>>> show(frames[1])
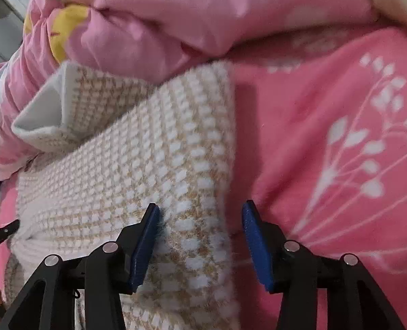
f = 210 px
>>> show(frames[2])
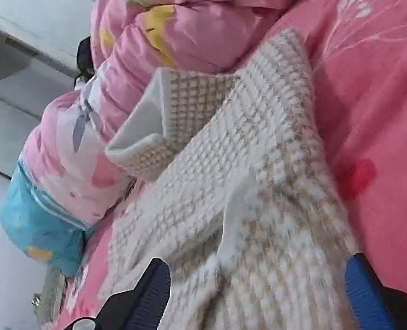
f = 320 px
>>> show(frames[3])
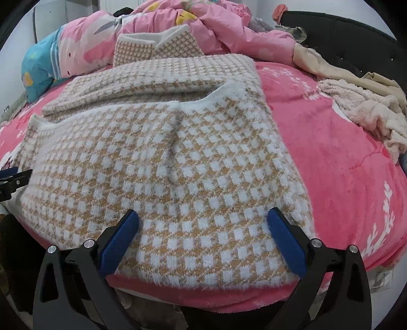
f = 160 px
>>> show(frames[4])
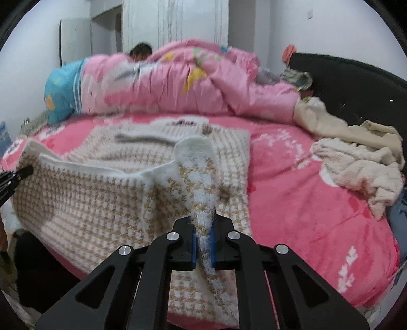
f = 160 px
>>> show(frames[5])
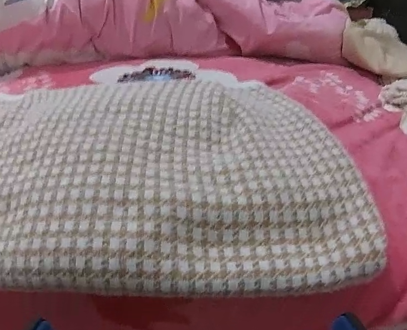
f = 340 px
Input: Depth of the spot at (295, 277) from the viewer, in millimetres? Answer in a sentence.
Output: The spot at (295, 277) sits about 227 millimetres away.
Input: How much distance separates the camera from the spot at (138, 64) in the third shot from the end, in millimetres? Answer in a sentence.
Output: It's 220 millimetres away.
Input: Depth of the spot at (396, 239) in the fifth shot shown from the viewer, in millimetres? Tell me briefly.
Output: Estimated at 267 millimetres.
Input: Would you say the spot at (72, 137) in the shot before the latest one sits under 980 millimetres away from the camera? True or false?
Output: True.
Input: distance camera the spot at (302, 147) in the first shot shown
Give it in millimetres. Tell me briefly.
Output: About 133 millimetres.
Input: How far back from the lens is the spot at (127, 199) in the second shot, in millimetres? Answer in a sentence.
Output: The depth is 789 millimetres.
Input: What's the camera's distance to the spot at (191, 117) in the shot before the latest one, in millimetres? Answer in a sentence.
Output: Its depth is about 531 millimetres.
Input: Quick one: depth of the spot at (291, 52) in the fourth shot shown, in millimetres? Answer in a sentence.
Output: It's about 1041 millimetres away.
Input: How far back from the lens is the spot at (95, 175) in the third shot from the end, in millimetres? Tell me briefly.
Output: About 104 millimetres from the camera.
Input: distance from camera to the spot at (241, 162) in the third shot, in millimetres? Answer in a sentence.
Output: It's about 125 millimetres away.
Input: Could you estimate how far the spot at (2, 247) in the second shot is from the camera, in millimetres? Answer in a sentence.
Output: It's about 2196 millimetres away.
